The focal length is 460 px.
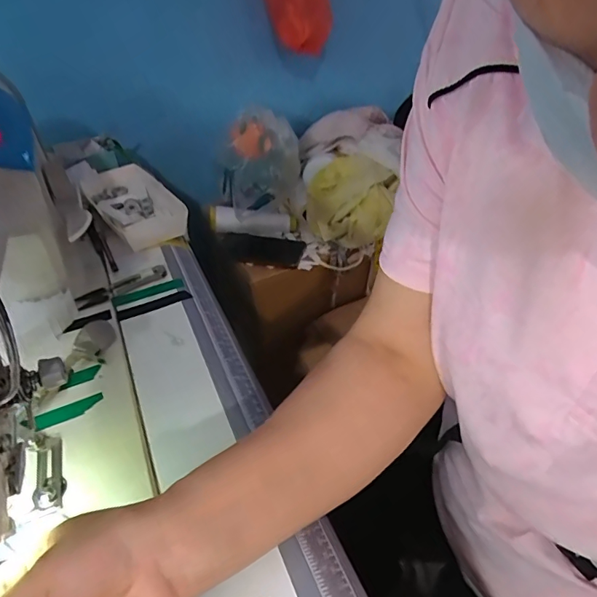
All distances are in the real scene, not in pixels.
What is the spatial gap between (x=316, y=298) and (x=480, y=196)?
2.103 ft

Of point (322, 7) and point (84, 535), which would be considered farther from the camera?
point (322, 7)

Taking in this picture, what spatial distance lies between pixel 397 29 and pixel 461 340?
97.5cm

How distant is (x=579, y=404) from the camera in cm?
24.9

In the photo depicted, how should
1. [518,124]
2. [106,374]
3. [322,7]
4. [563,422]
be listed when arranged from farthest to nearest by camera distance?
[322,7] > [106,374] > [563,422] > [518,124]

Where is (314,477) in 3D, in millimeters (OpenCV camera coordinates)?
(11, 115, 293)

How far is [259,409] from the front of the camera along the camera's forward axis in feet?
1.30

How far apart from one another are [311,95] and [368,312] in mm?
809

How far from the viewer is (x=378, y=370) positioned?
0.34 m

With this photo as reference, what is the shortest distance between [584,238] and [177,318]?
370mm

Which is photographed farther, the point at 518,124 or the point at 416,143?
the point at 416,143

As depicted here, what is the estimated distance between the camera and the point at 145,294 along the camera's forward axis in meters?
0.51

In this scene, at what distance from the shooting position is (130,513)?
24.7cm

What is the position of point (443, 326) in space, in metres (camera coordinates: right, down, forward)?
(0.099, 0.019, 0.309)

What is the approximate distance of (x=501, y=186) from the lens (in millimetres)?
247

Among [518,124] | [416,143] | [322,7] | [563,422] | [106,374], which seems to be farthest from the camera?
[322,7]

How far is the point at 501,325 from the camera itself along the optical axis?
264mm

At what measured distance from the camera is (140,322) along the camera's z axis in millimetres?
468

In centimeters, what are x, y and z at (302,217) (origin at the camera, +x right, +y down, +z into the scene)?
(0.8, -16.7, 93.5)

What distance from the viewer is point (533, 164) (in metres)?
0.23

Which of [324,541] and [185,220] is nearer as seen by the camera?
[324,541]

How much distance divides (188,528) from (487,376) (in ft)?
0.64

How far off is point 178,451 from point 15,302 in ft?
0.77
